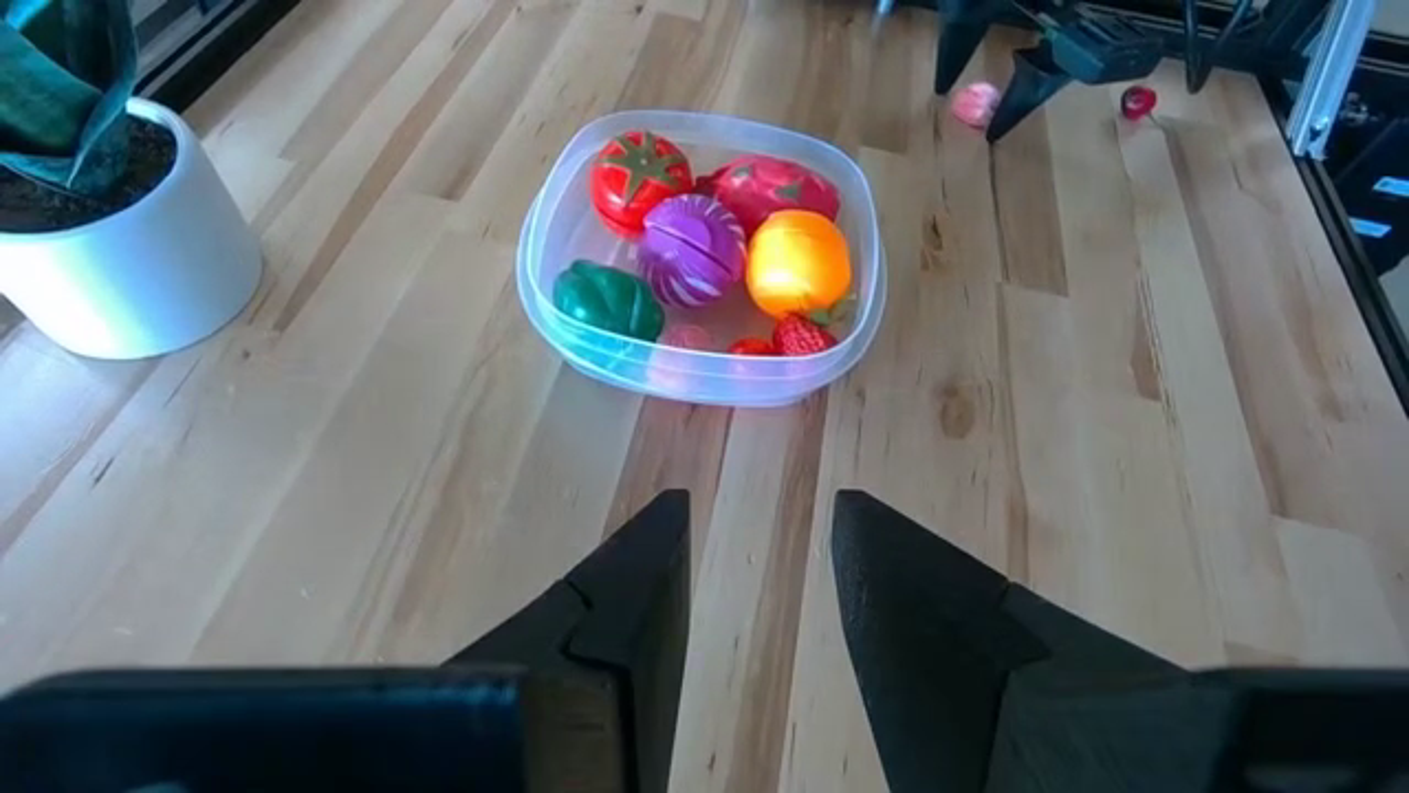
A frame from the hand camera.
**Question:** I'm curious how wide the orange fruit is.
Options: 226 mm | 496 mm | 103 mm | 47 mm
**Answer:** 47 mm

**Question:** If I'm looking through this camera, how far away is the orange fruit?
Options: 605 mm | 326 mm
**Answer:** 326 mm

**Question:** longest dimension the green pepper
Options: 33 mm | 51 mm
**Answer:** 51 mm

